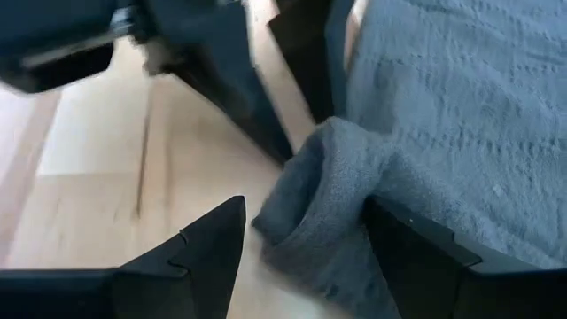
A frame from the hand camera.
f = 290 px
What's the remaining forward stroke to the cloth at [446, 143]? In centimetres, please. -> 4.6 centimetres
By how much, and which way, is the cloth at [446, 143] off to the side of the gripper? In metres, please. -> right 0.074 metres
